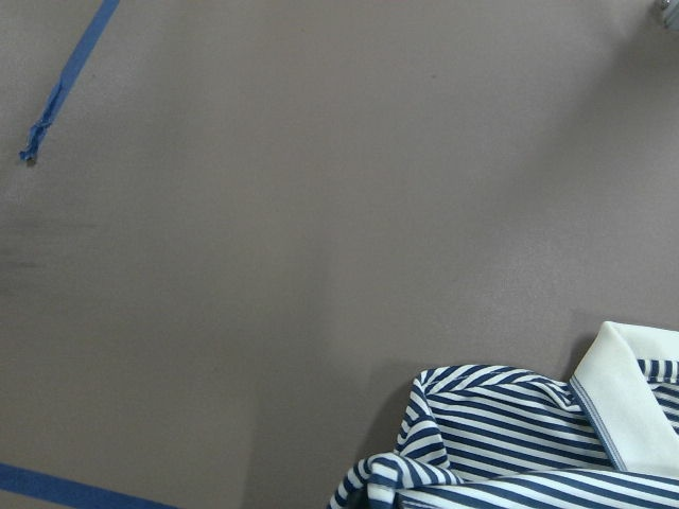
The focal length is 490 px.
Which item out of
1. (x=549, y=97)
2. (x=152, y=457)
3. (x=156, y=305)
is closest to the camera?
(x=152, y=457)

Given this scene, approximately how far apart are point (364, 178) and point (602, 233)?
14.5 centimetres

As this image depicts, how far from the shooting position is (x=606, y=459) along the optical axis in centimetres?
23.9

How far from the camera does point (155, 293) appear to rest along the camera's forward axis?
25.0cm

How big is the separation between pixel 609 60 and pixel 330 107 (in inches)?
8.01

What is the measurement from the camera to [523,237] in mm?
285

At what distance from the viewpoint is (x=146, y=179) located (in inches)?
10.68

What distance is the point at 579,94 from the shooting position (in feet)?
1.079

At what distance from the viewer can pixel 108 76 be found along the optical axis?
0.292m

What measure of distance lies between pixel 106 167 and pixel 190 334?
4.20 inches

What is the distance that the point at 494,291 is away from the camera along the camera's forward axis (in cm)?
27.1

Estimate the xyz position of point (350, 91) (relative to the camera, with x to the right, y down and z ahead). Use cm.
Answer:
(0.7, -10.4, 30.8)

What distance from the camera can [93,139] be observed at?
0.906 ft

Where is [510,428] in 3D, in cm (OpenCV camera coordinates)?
(8.3, 8.4, 24.1)

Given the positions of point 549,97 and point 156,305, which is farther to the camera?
point 549,97

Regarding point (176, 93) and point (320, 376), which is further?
point (176, 93)

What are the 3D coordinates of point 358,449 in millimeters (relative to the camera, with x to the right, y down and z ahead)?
(9, 91, 235)

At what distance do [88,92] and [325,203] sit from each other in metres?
0.153

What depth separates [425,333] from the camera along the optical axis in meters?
0.259

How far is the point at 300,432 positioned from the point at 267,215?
11.4 centimetres

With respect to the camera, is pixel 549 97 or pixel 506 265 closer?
pixel 506 265

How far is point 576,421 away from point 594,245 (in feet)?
0.341

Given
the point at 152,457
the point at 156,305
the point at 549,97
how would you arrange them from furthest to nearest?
the point at 549,97
the point at 156,305
the point at 152,457
